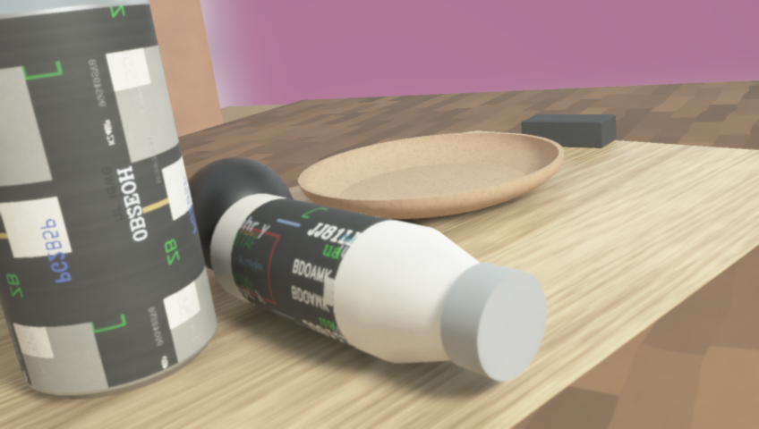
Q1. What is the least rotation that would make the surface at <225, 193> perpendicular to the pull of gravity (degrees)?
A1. 51°

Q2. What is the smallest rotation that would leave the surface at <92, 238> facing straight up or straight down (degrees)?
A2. 90°

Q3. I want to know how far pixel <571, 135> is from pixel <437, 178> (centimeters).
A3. 10.5cm

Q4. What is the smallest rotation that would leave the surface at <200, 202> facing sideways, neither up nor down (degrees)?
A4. 29°

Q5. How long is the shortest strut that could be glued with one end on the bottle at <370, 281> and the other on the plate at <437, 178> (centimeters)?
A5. 5.3cm

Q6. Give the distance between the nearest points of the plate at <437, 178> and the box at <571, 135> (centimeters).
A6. 3.9cm

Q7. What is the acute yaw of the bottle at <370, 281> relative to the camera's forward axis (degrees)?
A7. 40°

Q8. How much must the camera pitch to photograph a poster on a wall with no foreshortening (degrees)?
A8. 17°

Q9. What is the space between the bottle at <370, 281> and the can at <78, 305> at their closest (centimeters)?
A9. 0.5cm

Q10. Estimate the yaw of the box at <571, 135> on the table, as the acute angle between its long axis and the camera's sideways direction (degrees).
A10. 39°

